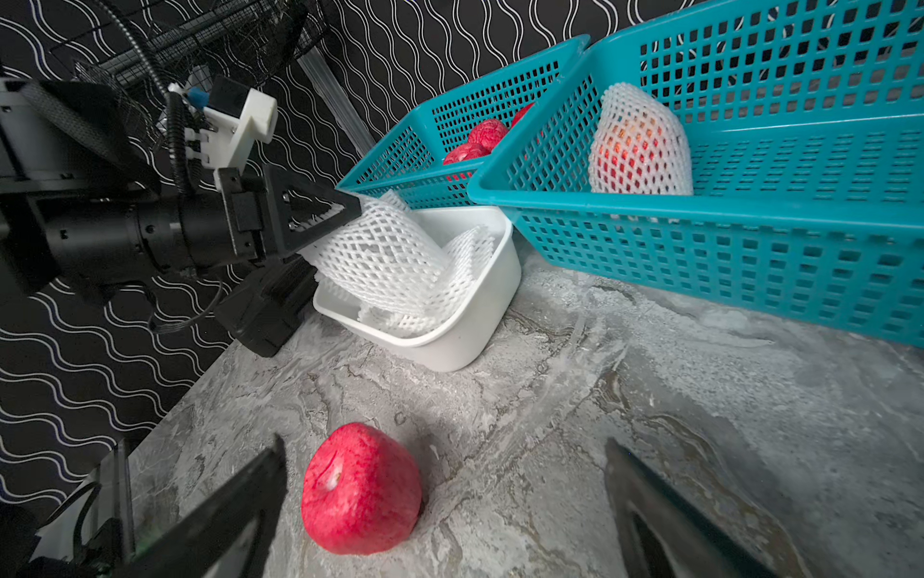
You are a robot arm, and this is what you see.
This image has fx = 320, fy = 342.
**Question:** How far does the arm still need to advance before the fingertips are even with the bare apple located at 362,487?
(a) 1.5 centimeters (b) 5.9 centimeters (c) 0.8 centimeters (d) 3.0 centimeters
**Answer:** (b) 5.9 centimeters

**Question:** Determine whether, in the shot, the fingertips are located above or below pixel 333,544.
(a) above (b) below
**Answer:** (a) above

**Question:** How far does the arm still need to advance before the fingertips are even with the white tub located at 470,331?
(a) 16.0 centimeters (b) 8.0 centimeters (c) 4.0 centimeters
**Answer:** (a) 16.0 centimeters

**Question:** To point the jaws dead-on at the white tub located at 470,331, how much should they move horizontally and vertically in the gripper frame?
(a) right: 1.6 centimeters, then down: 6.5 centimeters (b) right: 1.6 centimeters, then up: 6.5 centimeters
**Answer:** (a) right: 1.6 centimeters, then down: 6.5 centimeters

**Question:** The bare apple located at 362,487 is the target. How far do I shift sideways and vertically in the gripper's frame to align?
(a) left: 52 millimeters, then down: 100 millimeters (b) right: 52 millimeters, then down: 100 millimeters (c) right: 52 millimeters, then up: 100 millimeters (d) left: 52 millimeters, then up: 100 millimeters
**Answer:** (a) left: 52 millimeters, then down: 100 millimeters

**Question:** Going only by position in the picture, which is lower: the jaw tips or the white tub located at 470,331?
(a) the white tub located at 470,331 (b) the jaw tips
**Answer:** (b) the jaw tips

